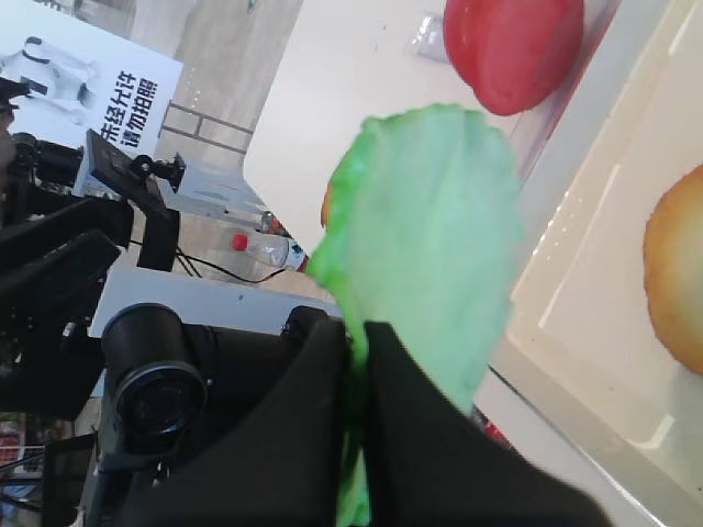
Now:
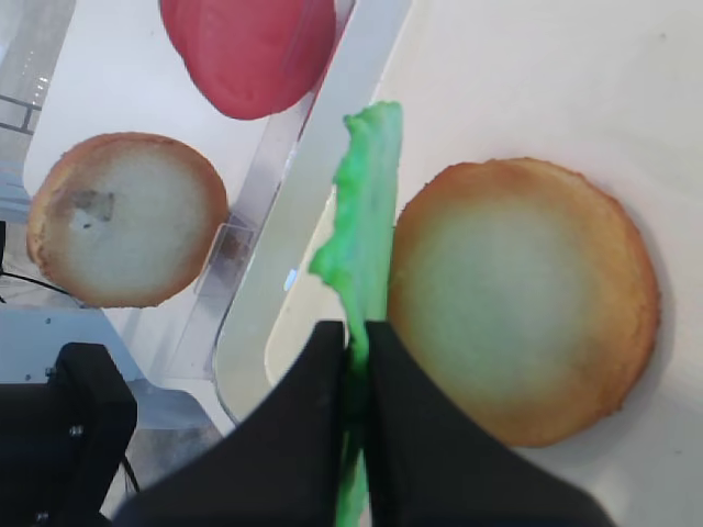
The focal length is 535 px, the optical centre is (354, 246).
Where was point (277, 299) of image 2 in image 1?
[517, 269]
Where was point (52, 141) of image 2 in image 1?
[273, 141]
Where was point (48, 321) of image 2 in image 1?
[241, 297]
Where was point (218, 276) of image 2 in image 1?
hidden
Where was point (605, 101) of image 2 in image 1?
out of view
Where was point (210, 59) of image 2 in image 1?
[488, 67]
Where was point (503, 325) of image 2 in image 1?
out of view
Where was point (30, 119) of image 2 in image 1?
[200, 126]
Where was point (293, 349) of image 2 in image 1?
[532, 313]
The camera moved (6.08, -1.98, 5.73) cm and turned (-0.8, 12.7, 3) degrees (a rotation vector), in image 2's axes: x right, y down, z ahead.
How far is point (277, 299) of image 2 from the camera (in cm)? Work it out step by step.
Match in image 1: (517, 269)
Lens distortion: small
With the camera's turn undone = (517, 269) rotated by (0.8, -12.7, -3) degrees = (394, 256)
Disparity in x = 394 - 277 = 117 px
Pixels from centre = 394 - 354 = 40 px
Depth = (focal length × move right - pixels from centre × move ahead) / disparity = (535 × 6.08 - 40 × 5.73) / 117 = (3252.8 - 229.2) / 117 = 3023.6 / 117 = 25.8 cm
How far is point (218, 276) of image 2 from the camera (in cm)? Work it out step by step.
Match in image 1: hidden, so can't triangulate
Depth ≈ 30.0 cm
